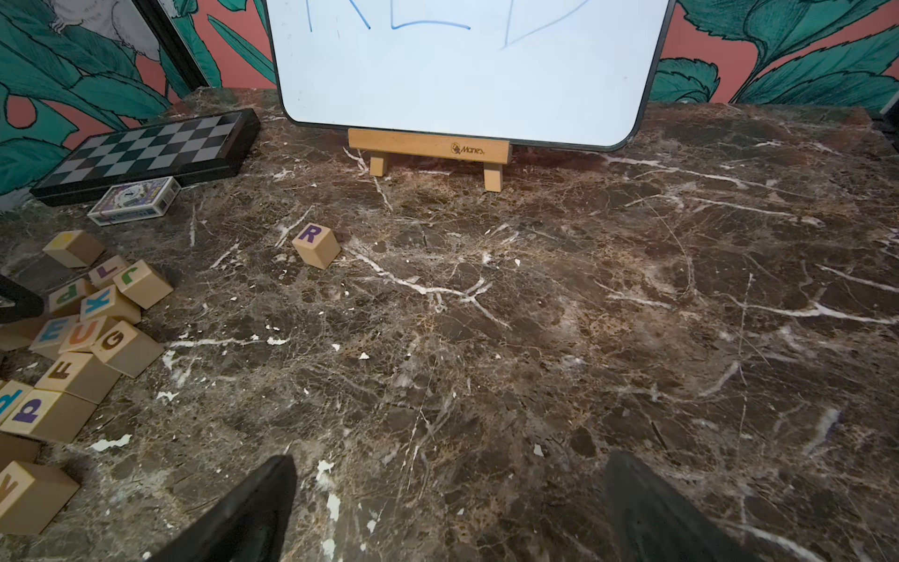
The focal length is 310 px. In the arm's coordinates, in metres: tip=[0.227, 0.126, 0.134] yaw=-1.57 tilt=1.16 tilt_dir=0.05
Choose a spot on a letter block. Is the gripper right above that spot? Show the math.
Letter block: pixel (316, 244)
Where the gripper would land: (468, 519)
Error right in the picture ≈ -0.141 m
Error up in the picture ≈ 0.207 m
Picture right, in the arm's axes = (cos(yaw), sin(yaw)) = (cos(-1.57), sin(-1.57)) = (0.001, -1.000)
Picture up, in the arm's axes = (-sin(yaw), cos(yaw)) = (1.000, 0.001)
Move = error right · picture right + error up · picture up = -0.141 · (0.001, -1.000) + 0.207 · (1.000, 0.001) = (0.207, 0.141) m
Target = tip + move = (0.227, 0.126) + (0.207, 0.141) = (0.434, 0.267) m
Length of the move = √(0.207² + 0.141²) = 0.250 m
Lined up (within 0.02 m)? 0.250 ≥ 0.02, so no
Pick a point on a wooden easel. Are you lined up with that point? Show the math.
Wooden easel: pixel (385, 143)
Where the gripper would land: (468, 519)
Error right in the picture ≈ -0.082 m
Error up in the picture ≈ 0.333 m
Picture right, in the arm's axes = (cos(yaw), sin(yaw)) = (cos(-1.57), sin(-1.57)) = (0.001, -1.000)
Picture up, in the arm's axes = (-sin(yaw), cos(yaw)) = (1.000, 0.001)
Move = error right · picture right + error up · picture up = -0.082 · (0.001, -1.000) + 0.333 · (1.000, 0.001) = (0.333, 0.082) m
Target = tip + move = (0.227, 0.126) + (0.333, 0.082) = (0.560, 0.208) m
Length of the move = √(0.333² + 0.082²) = 0.343 m
Lined up (within 0.02 m)? 0.343 ≥ 0.02, so no
